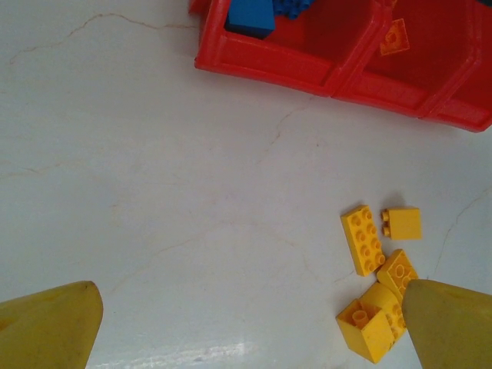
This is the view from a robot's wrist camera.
Q1. Which way should the camera pan to bring the yellow legos to the centre of the view, right or left?
A1. Right

Q2. Is less or more of the yellow legos found on the photo's left half than on its right half?
A2. Less

